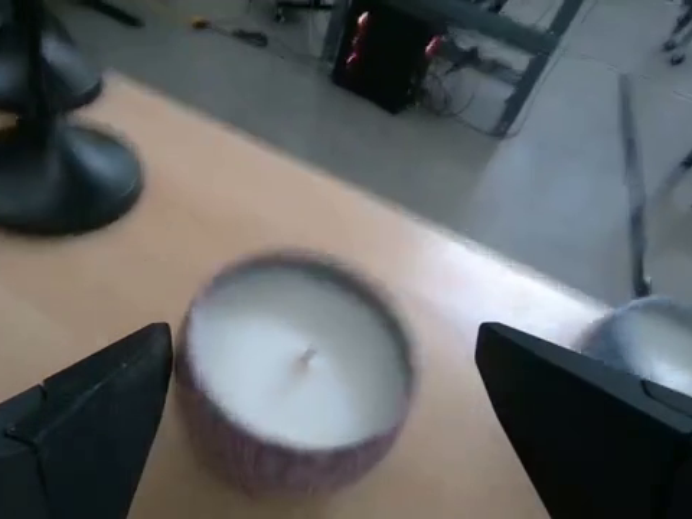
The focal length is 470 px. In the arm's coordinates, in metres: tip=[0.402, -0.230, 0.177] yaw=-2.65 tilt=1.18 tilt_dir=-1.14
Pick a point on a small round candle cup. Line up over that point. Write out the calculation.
Small round candle cup: at (296, 369)
Where the gripper would land: (325, 373)
Offset right in the image ≈ -0.008 m
Offset up in the image ≈ 0.001 m
Image right, in the arm's axes = (cos(yaw), sin(yaw)) = (cos(-2.65), sin(-2.65)) = (-0.882, -0.472)
Image up, in the arm's axes = (-sin(yaw), cos(yaw)) = (0.472, -0.882)
Move = offset right × image right + offset up × image up = -0.008 × (-0.882, -0.472) + 0.001 × (0.472, -0.882) = (0.008, 0.003) m
Target = tip + move = (0.402, -0.230) + (0.008, 0.003) = (0.410, -0.227) m
Distance to move = √(0.008² + 0.003²) = 0.009 m
Already lined up (within 0.02 m)? 0.009 < 0.02, so yes
